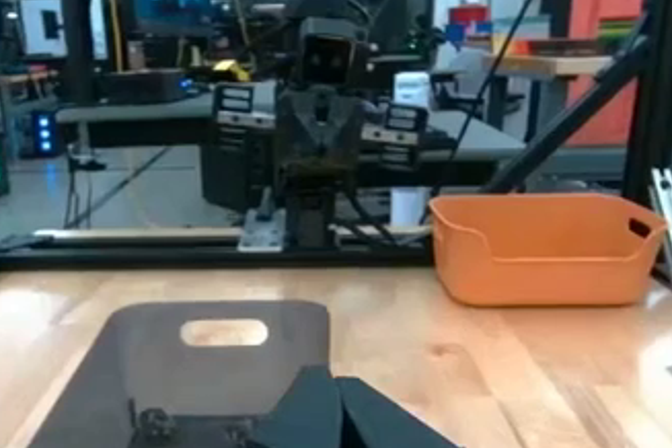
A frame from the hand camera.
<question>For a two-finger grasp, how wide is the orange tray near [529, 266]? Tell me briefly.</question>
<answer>Probably around 0.199 meters.</answer>
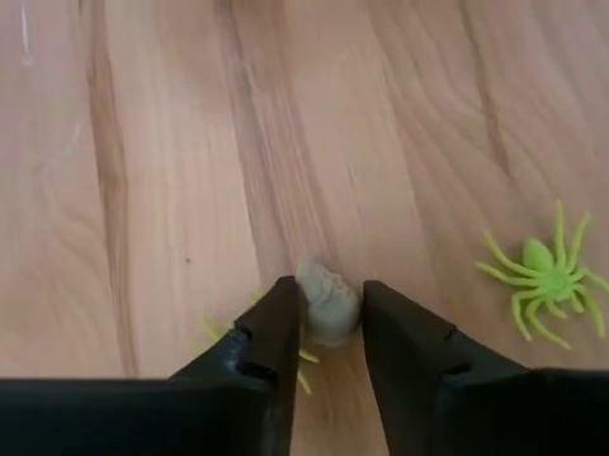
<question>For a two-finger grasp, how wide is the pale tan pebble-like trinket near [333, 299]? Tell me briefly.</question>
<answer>Probably around 0.012 meters.</answer>
